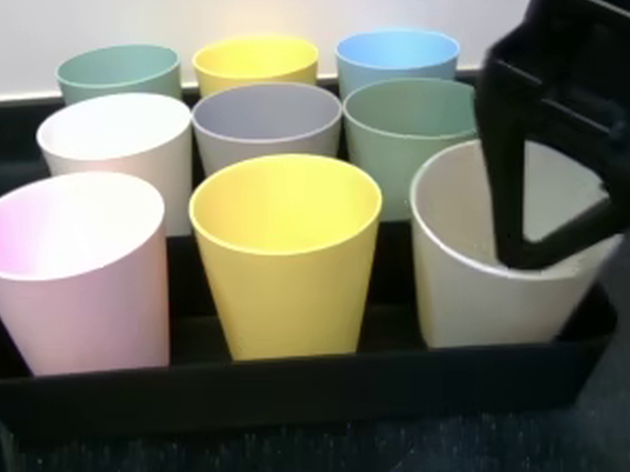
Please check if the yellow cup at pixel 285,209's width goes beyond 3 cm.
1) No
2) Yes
2
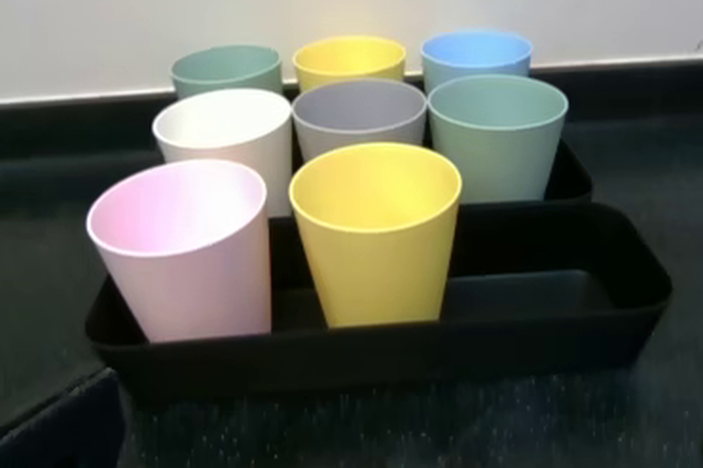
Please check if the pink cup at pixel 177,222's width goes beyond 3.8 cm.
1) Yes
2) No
1
